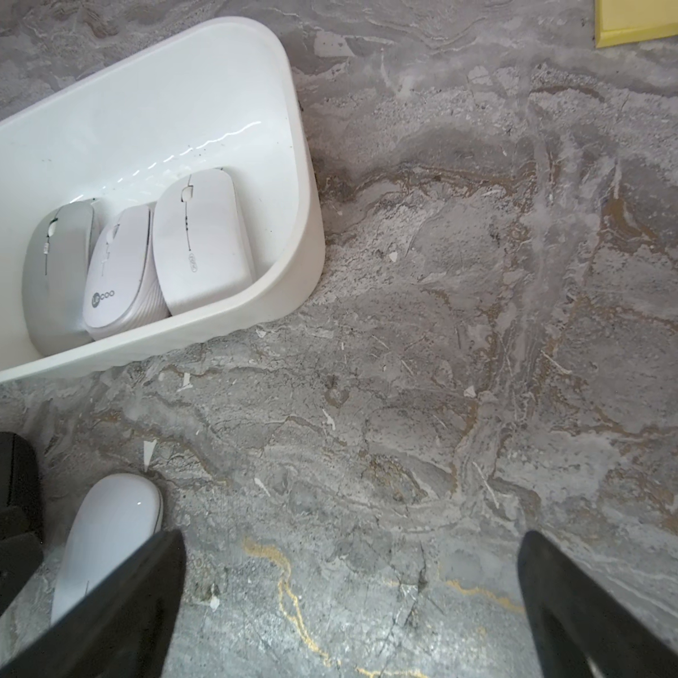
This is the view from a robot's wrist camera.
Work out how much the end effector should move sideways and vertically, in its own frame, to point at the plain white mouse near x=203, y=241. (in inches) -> Go 3.6 inches to the left and 1.2 inches up.
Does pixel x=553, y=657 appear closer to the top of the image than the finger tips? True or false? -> False.
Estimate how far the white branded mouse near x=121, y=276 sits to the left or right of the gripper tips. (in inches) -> From here, 5.8 inches to the left.
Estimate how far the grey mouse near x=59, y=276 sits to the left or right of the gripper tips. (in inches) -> From here, 8.2 inches to the left.
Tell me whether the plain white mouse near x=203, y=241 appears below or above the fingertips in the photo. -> In the photo, the plain white mouse near x=203, y=241 is above the fingertips.
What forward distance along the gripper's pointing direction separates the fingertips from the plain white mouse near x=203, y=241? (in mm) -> 168 millimeters.
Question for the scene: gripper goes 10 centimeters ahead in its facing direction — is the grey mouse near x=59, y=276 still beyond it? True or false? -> true
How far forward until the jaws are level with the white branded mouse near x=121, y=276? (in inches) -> 6.6 inches or so.
